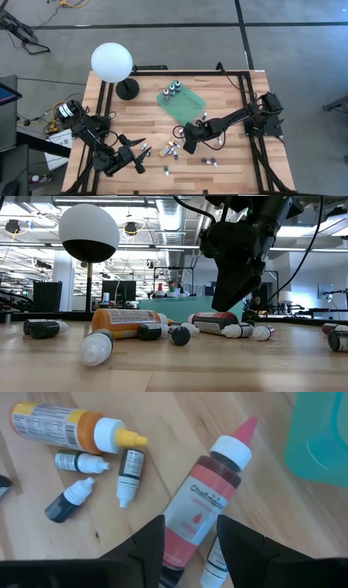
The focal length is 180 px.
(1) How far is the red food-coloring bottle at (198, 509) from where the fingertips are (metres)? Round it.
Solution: approx 0.01 m
